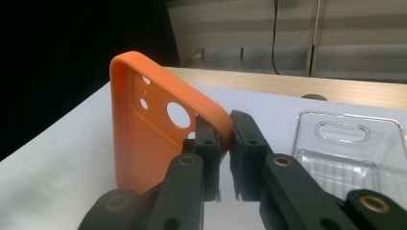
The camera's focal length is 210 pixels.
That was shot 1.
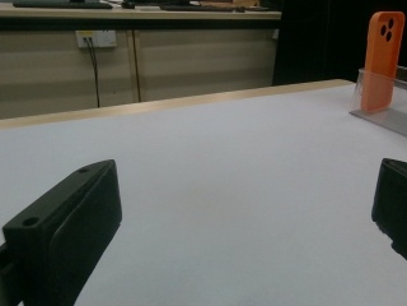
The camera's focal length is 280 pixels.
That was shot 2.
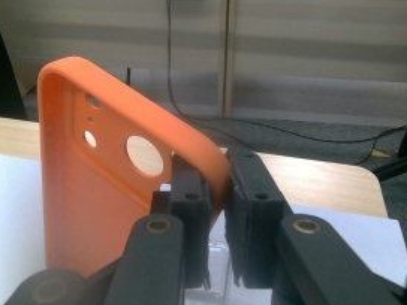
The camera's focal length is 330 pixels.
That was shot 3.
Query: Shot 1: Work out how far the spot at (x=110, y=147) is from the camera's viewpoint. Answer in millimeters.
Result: 402 millimeters
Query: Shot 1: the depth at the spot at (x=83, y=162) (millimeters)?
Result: 388 millimeters
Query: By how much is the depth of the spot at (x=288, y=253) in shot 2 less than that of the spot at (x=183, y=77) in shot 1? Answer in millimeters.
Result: 380 millimeters
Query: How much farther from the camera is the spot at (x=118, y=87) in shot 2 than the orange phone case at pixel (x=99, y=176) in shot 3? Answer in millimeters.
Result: 1356 millimeters
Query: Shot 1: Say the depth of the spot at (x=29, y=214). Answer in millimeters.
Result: 326 millimeters
